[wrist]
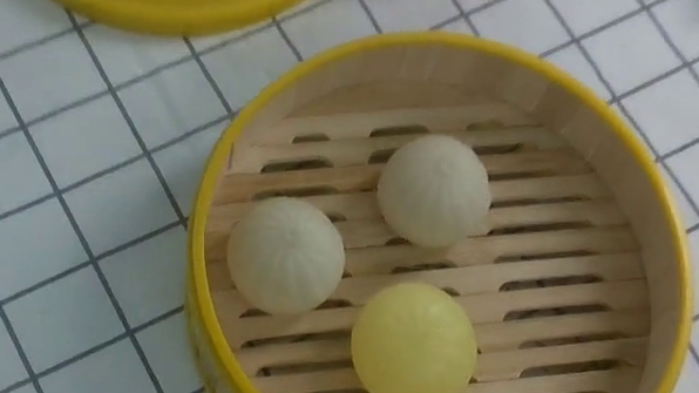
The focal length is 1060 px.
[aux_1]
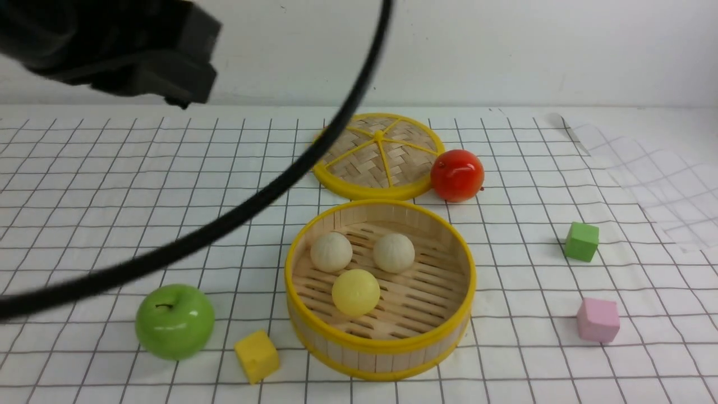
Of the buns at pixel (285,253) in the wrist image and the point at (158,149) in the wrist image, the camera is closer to the buns at pixel (285,253) in the wrist image.
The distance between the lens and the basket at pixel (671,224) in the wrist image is 483 millimetres.
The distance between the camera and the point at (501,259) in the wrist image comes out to 503 millimetres.
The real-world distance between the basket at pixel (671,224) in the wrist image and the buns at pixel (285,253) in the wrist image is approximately 174 millimetres.
